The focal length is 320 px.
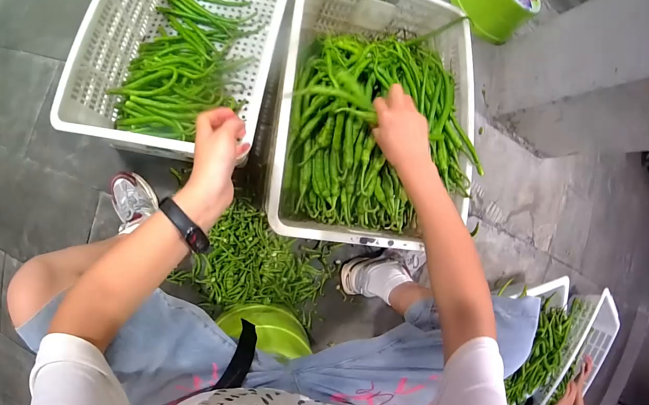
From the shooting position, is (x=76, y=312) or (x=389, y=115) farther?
(x=389, y=115)

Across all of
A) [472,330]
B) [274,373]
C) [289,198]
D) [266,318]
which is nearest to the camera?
[472,330]

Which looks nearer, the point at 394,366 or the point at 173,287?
the point at 394,366

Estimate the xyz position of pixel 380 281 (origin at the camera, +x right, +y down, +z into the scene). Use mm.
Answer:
(134, 185, 734)

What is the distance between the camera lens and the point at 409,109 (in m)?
0.424

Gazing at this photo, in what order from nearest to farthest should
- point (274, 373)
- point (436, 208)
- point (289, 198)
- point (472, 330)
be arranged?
point (472, 330)
point (436, 208)
point (274, 373)
point (289, 198)

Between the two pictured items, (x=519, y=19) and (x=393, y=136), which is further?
(x=519, y=19)

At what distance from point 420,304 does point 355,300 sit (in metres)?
0.289

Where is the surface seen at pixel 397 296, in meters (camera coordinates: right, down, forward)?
(0.165, 0.206, 0.681)

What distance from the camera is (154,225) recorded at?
280mm

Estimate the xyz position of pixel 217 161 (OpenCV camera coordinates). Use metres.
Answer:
(-0.107, -0.042, 0.310)

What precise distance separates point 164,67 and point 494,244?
3.574ft

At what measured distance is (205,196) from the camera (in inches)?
11.95

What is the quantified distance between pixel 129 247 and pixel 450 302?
1.158ft

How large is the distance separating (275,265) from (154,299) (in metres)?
0.397

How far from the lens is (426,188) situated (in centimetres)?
40.5

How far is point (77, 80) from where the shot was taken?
44.0cm

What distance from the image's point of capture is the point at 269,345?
0.586 metres

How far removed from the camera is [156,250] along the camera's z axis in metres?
0.273

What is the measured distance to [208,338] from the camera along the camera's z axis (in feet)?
1.381

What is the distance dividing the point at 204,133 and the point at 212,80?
417 mm

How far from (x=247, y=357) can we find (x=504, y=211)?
91.5 cm

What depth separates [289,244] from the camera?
0.778 meters
